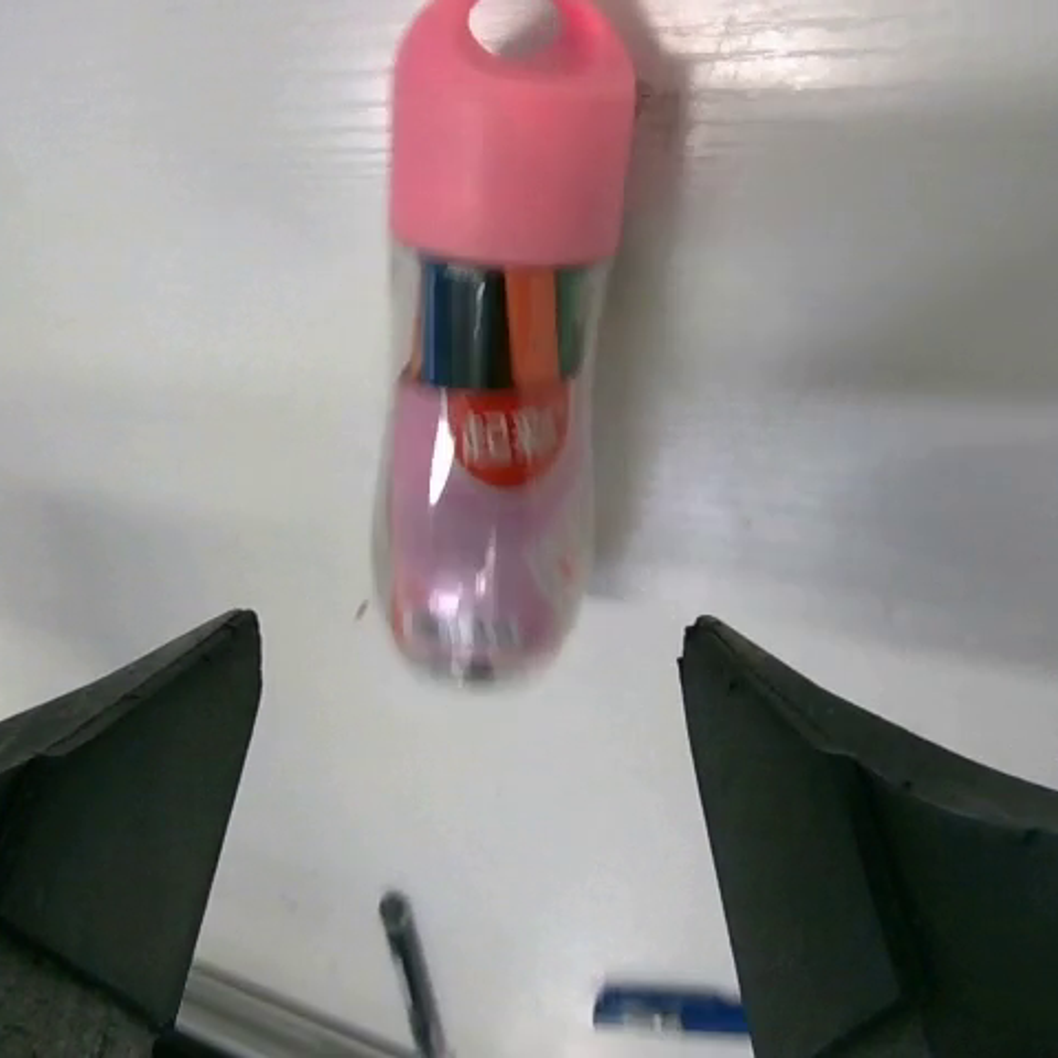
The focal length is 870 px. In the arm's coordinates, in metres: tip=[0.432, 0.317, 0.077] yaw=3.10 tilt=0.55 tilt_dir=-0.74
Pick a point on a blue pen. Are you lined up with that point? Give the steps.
Blue pen: pixel (655, 1008)
Where the gripper would land: (527, 562)
Gap right in the image ≈ 0.032 m
Gap up in the image ≈ -0.189 m
Image right, in the arm's axes = (cos(yaw), sin(yaw)) = (cos(3.10), sin(3.10)) = (-0.999, 0.042)
Image up, in the arm's axes = (-sin(yaw), cos(yaw)) = (-0.042, -0.999)
Move = gap right × image right + gap up × image up = 0.032 × (-0.999, 0.042) + (-0.189) × (-0.042, -0.999) = (-0.024, 0.190) m
New position = tip + move = (0.432, 0.317) + (-0.024, 0.190) = (0.408, 0.507) m
Distance to move = √((-0.024)² + 0.190²) = 0.192 m
Lined up (within 0.02 m)? 0.192 ≥ 0.02, so no
